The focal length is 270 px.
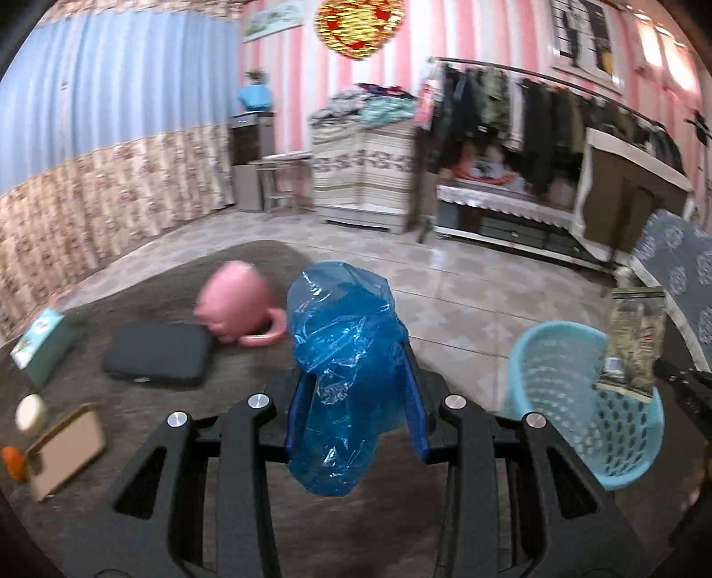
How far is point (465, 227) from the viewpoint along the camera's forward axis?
6.019ft

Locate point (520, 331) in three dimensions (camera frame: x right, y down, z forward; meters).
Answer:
(0.722, 0.210, 1.037)

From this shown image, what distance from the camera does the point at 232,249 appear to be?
444 mm

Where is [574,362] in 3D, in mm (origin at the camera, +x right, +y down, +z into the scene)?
(329, 119, 302)

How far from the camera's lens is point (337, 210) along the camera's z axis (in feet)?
6.766

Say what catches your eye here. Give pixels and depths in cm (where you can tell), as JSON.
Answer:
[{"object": "dark table", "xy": [187, 284], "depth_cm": 35.4}, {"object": "pink mug", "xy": [237, 303], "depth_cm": 26.0}, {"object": "crumpled blue plastic bag", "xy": [345, 355], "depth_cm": 9.2}, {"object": "teal box", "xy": [42, 344]}, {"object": "light blue basket", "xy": [578, 400], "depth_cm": 29.9}, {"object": "printed snack wrapper", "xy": [634, 347]}]

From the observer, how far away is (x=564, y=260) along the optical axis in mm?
1580

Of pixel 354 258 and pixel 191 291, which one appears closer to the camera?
pixel 191 291

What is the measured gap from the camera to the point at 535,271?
1527 mm

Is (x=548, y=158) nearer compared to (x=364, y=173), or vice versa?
(x=548, y=158)

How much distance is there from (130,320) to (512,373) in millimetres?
468

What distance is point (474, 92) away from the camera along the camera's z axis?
51.31 inches

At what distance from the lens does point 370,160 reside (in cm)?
178.6

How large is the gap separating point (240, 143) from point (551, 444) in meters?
2.958

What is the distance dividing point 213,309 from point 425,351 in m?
0.850

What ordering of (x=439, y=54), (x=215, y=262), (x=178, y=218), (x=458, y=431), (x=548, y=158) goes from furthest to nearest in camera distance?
1. (x=178, y=218)
2. (x=439, y=54)
3. (x=548, y=158)
4. (x=215, y=262)
5. (x=458, y=431)

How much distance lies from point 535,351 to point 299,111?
107.56 inches

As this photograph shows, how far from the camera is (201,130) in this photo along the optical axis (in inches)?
81.74
